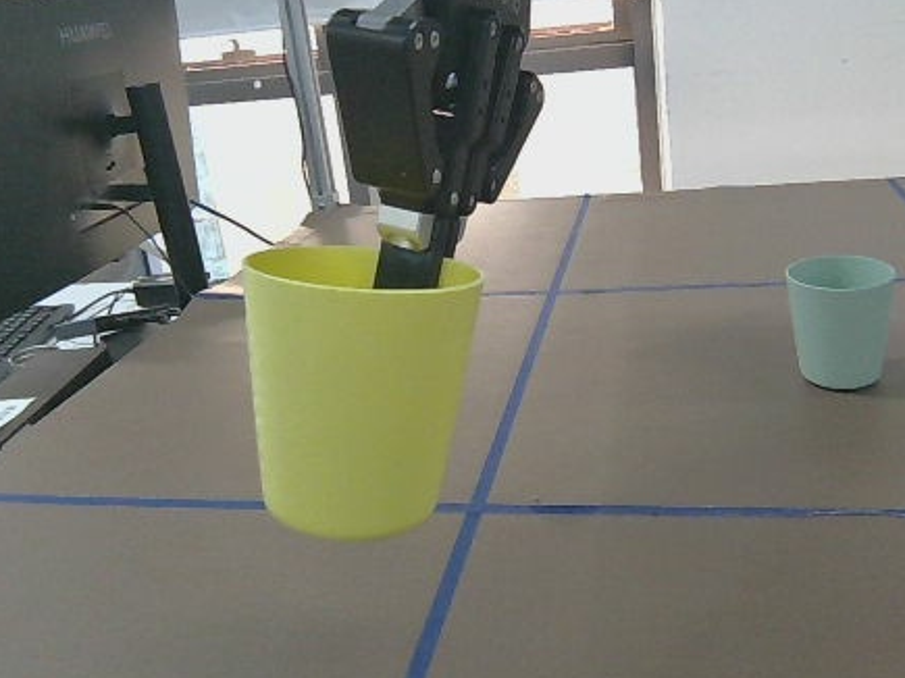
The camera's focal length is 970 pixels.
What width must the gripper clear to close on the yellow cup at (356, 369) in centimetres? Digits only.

7.0

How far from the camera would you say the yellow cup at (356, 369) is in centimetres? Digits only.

31.1

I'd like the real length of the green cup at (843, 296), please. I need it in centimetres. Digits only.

10.4

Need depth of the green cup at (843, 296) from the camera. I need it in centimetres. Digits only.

69.0

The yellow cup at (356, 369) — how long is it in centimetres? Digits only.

11.0

